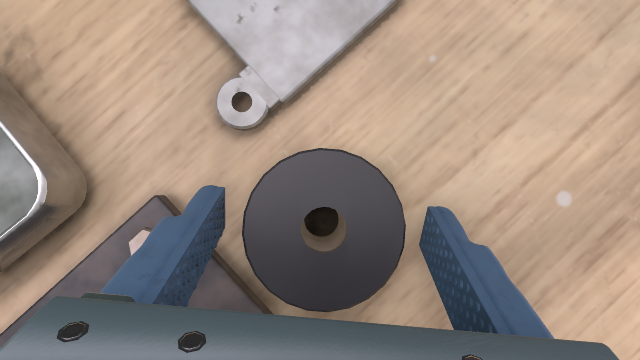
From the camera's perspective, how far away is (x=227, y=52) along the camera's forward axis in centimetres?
19.7

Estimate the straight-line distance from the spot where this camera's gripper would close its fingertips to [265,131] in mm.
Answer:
61

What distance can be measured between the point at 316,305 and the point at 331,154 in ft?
0.192

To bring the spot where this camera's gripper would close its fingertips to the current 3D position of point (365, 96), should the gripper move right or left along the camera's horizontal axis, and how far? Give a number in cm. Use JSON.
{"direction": "right", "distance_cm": 2.2}

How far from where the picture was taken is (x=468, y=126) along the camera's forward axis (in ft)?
0.652

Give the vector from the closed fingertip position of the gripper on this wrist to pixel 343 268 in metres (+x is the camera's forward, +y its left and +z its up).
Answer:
(-0.017, -0.007, -0.018)

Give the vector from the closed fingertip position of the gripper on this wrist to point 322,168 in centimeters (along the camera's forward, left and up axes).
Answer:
(-1.6, 0.1, 2.0)

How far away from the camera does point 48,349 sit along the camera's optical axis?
0.062m

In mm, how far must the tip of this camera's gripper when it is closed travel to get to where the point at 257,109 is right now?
66

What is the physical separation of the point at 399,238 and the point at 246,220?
2.35 inches

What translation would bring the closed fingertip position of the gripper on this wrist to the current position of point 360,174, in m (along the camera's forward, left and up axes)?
(-0.016, -0.014, 0.018)

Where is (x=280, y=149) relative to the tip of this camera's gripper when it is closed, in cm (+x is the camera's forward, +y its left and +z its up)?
(3.4, 2.3, 3.2)

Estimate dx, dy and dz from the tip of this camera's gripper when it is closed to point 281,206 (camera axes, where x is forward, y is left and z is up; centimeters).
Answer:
(-1.7, 1.7, 0.6)

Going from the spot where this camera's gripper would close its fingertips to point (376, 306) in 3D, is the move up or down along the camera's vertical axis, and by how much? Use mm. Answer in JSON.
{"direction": "down", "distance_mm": 50}

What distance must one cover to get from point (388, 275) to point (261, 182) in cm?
6.1

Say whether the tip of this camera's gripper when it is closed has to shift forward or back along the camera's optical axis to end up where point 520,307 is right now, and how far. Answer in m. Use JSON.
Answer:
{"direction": "back", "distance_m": 0.060}

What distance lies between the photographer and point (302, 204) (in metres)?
0.146

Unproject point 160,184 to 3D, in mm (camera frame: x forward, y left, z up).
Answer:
(195, 82, -2)

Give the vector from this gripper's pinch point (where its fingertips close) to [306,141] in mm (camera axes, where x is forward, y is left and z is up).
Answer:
(34, 9, 36)

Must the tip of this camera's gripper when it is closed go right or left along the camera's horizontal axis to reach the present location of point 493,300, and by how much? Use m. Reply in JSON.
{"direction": "right", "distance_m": 0.046}
